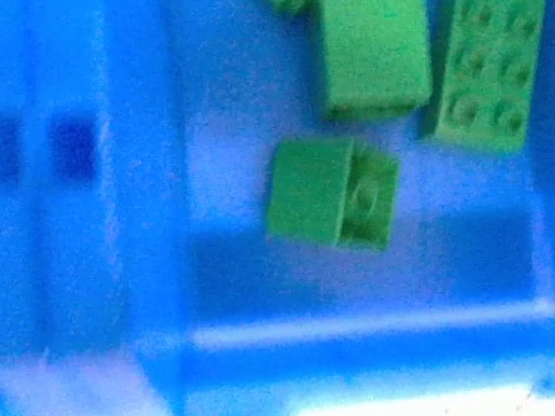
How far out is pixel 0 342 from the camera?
8.6cm

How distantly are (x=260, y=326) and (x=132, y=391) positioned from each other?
0.095 metres

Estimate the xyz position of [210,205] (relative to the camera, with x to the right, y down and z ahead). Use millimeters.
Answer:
(-22, 0, 198)

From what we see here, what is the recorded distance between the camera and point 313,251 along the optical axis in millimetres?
200

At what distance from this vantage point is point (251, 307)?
19.7cm

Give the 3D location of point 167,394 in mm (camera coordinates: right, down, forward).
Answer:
(-23, 40, 122)

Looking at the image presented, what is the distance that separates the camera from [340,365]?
154 millimetres

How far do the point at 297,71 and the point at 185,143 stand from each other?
0.046 metres

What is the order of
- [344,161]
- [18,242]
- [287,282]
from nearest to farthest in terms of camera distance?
[18,242], [344,161], [287,282]

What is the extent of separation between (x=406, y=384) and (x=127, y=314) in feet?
0.284

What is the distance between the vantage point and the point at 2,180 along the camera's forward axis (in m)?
0.088

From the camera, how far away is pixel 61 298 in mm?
87

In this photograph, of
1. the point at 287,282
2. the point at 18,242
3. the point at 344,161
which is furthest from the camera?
the point at 287,282

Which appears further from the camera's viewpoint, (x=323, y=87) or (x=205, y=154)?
(x=205, y=154)

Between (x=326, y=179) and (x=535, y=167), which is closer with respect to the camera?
(x=326, y=179)

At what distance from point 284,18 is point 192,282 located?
0.096 metres

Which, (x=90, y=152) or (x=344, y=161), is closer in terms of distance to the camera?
(x=90, y=152)

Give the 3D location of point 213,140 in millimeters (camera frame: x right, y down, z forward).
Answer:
(-21, -22, 199)

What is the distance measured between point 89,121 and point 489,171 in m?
0.158

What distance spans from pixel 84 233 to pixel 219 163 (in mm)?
113

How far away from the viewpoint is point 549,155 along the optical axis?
19.8 cm

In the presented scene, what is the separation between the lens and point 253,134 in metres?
0.201

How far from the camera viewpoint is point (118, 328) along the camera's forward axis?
0.088m
